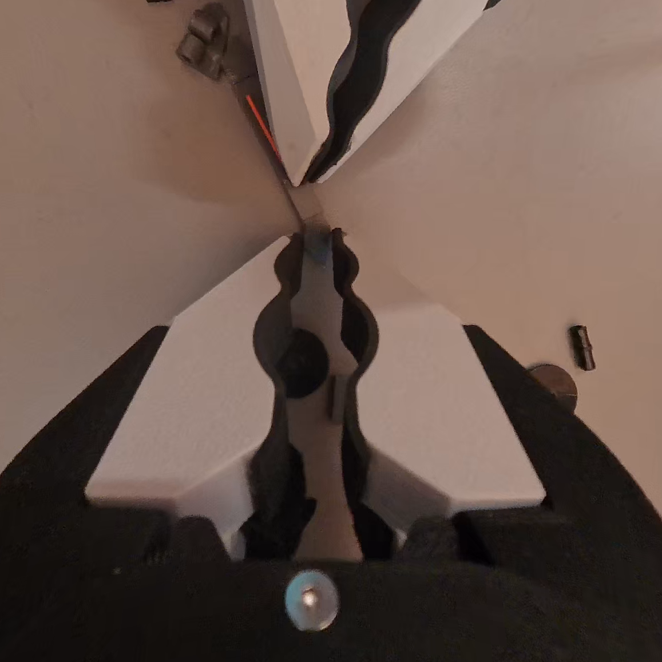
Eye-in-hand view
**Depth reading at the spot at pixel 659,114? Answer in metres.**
0.167 m

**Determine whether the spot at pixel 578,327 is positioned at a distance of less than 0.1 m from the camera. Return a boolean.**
false

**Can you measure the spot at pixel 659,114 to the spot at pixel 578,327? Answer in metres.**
0.086 m

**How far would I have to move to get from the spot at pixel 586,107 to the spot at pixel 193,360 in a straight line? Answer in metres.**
0.166 m

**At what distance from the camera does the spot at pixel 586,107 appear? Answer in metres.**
0.163 m

